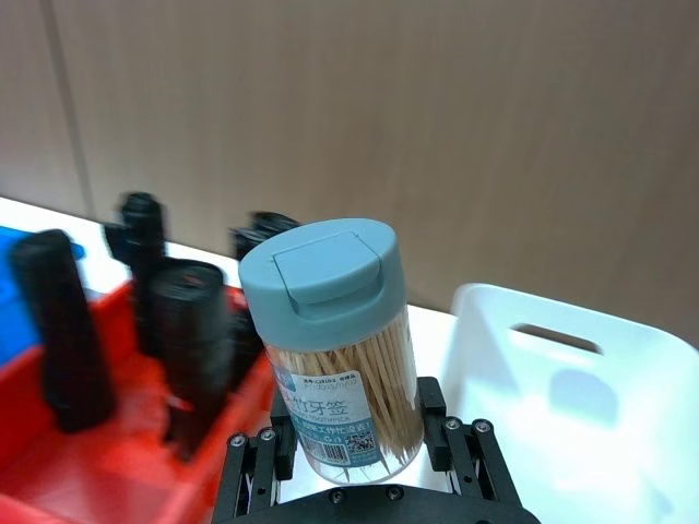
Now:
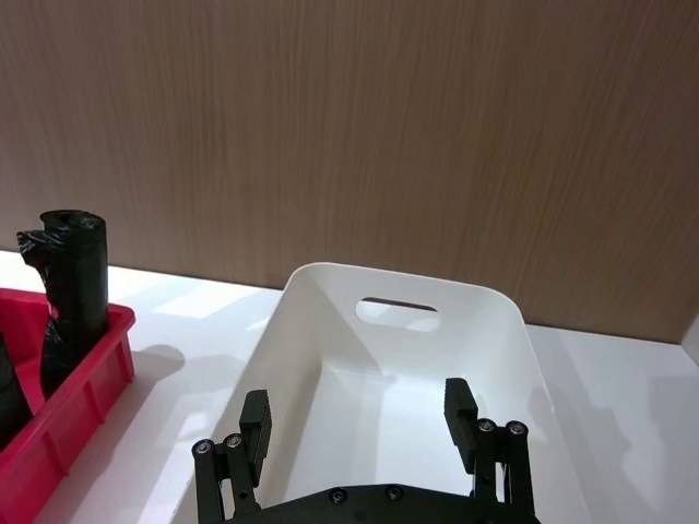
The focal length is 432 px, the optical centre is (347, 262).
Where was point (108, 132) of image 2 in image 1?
[280, 140]
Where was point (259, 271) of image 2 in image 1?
hidden
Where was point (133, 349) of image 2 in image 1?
hidden
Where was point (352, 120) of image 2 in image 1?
[521, 147]
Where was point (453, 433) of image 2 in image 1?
on the gripper
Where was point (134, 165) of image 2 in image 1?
[297, 172]
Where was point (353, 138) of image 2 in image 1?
[518, 164]
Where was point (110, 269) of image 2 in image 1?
hidden
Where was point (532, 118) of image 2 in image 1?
out of view
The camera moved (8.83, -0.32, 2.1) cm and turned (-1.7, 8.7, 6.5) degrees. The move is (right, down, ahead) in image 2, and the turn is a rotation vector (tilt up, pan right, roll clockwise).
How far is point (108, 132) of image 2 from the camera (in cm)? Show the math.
Same point in image 1: (280, 140)
Lens distortion: small
Corrected for the turn = (280, 140) rotated by (1.7, -8.7, -6.5) degrees = (195, 134)
Parallax in x = 195 - 108 = 87 px
Pixels from centre = 195 - 347 = -152 px
Depth = (focal length * move right - pixels from centre * move ahead) / parallax = (432 * 8.83 - (-152) * 2.1) / 87 = (3814.56 - (-319.2)) / 87 = 4133.76 / 87 = 47.5 cm
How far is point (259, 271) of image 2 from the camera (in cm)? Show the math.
Same point in image 1: hidden, so can't triangulate
Depth by eye ~ 54.1 cm
